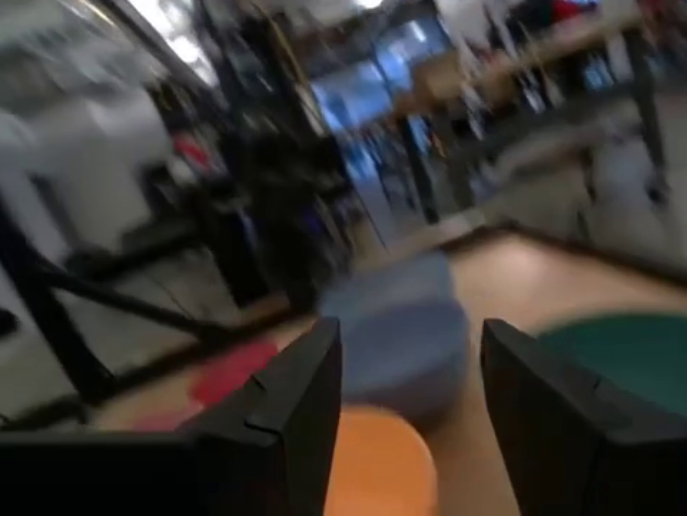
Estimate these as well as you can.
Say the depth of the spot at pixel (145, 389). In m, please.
Approx. 0.749 m.
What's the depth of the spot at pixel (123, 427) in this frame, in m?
Approx. 0.645 m.
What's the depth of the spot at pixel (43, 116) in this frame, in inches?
Approx. 174.5 in.
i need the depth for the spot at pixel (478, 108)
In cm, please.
Approx. 277.5 cm.
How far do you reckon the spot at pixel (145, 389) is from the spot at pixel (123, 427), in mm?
Approx. 107 mm.
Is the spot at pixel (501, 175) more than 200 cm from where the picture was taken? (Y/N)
Y.
